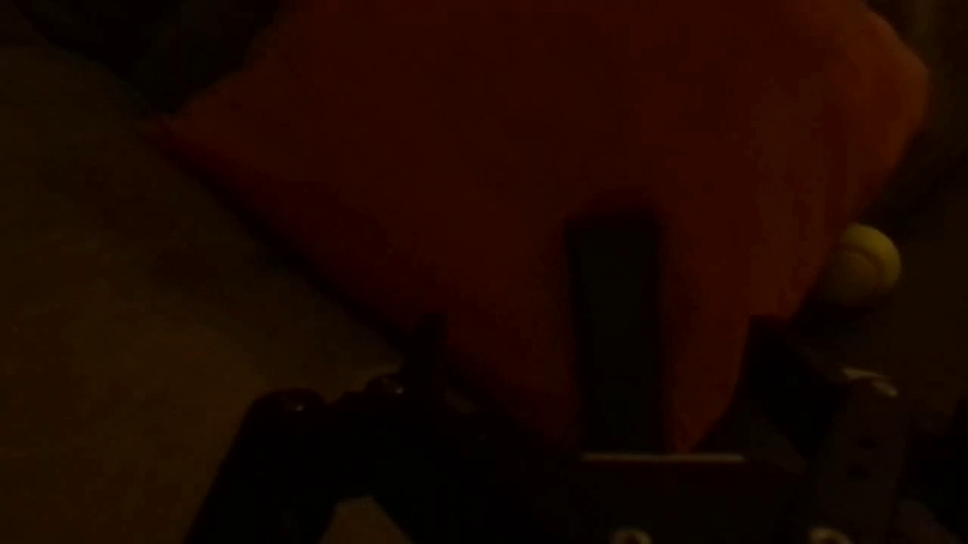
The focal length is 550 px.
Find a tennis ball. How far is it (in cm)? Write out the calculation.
Location: (861, 264)
Edges: (845, 306), (881, 232)
Size in the image = √((881 − 845)² + (306 − 232)²) = 82 px
Real size ≈ 6.1 cm
Depth = focal length × real size ÷ size in the image = 550 × 6.1 ÷ 82 = 40.9 cm
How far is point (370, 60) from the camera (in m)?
0.331
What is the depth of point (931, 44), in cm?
43.4
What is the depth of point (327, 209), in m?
0.345
